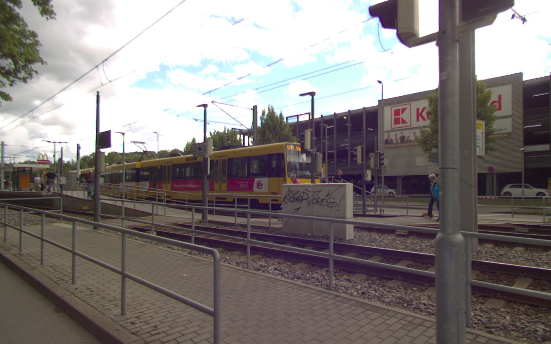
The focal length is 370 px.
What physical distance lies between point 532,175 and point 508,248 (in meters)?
45.8

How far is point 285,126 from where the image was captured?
45599 millimetres

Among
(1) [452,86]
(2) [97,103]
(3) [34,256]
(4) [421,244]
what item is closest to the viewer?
(1) [452,86]

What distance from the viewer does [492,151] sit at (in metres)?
28.2

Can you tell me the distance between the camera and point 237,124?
2674 cm

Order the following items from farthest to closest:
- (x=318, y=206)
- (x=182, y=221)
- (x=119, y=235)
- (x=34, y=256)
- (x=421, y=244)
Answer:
(x=182, y=221), (x=119, y=235), (x=318, y=206), (x=421, y=244), (x=34, y=256)

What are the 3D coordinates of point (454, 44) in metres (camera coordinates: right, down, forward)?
(0.98, -0.68, 1.97)

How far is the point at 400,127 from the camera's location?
41763 mm

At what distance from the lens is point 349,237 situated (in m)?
8.99

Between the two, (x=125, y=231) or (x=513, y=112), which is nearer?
(x=125, y=231)

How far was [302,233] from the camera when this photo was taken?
1002 cm

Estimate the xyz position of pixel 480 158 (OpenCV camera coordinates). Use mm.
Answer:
(4319, -266, 7488)

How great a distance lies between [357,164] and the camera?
18.0m

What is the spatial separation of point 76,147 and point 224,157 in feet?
122

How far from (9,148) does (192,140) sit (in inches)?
975

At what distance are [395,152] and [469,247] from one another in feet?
120

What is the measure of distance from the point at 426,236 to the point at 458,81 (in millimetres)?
8634

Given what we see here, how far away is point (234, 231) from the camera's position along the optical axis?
11.6 metres

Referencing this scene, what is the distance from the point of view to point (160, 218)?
1539 cm

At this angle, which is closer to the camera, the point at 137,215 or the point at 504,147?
the point at 137,215

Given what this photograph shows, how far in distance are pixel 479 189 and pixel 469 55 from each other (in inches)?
253

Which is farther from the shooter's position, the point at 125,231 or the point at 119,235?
the point at 125,231

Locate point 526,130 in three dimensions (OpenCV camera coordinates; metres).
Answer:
(24.89, -3.98, 34.86)
